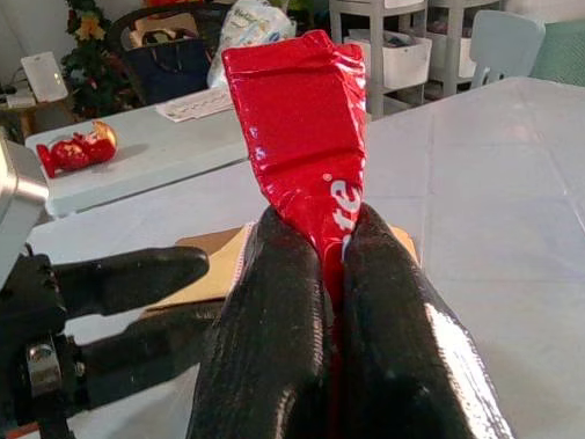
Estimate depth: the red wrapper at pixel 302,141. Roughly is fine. Roughly 9 centimetres.
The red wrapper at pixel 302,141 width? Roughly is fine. Roughly 2 centimetres.
